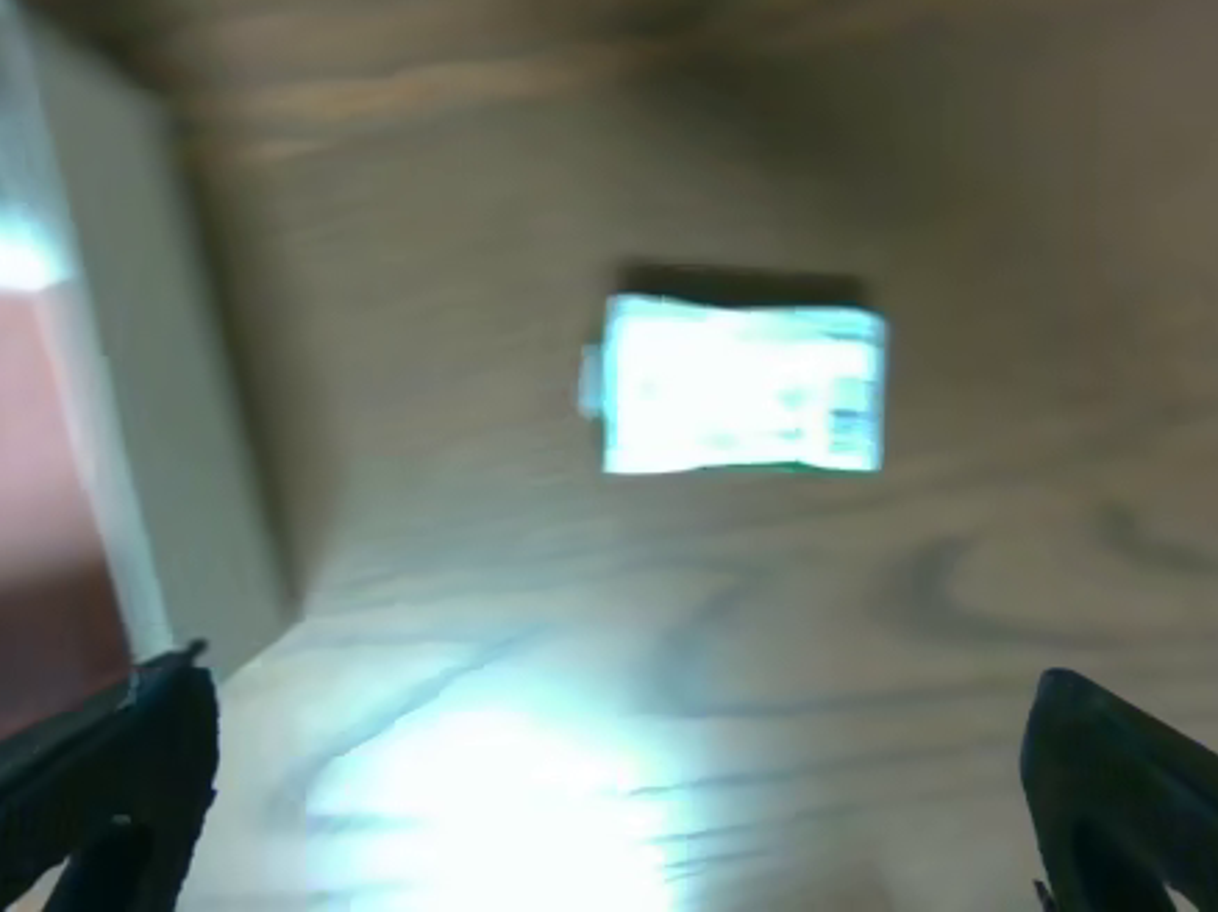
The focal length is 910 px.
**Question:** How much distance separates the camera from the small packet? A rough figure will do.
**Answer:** about 29 centimeters

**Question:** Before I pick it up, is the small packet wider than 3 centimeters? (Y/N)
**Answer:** Y

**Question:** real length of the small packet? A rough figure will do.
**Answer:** about 10 centimeters

